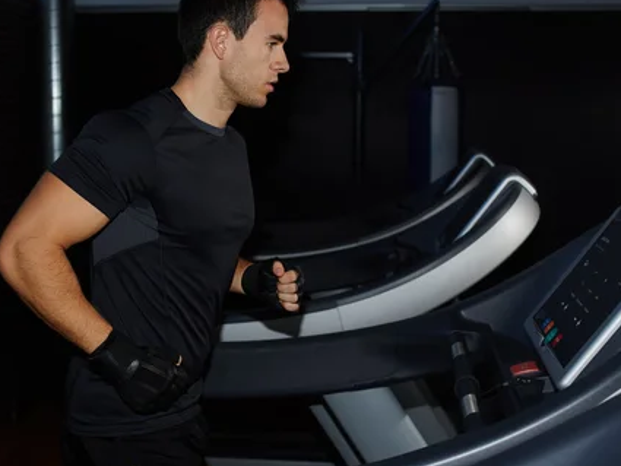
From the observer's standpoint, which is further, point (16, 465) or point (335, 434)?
point (16, 465)

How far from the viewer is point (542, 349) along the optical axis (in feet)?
4.99

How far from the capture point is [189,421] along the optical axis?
5.25ft

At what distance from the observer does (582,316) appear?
1434mm

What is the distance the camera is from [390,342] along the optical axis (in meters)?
1.79

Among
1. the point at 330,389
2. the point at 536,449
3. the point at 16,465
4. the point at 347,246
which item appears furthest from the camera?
the point at 347,246

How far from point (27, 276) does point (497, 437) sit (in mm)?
693

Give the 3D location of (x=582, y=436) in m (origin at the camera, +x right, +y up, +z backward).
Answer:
(0.27, -0.20, -1.00)

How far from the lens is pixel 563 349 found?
1.43 meters

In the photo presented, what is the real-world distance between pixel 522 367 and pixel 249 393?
49 cm

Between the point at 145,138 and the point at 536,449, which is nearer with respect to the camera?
the point at 536,449

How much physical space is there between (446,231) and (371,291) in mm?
669

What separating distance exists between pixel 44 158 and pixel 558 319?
294cm

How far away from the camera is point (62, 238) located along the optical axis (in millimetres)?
1409

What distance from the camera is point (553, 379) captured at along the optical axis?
4.65ft

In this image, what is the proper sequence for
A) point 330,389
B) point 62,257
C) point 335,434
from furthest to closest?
point 335,434 → point 330,389 → point 62,257

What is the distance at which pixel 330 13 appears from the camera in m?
5.05

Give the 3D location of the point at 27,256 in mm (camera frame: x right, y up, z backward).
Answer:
(-397, -33, -1393)

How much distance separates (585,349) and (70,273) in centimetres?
73

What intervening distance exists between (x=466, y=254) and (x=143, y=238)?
998 mm

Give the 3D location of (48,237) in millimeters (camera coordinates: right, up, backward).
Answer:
(-367, -6, -1397)

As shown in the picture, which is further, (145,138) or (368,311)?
(368,311)

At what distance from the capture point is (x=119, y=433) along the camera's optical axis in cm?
153
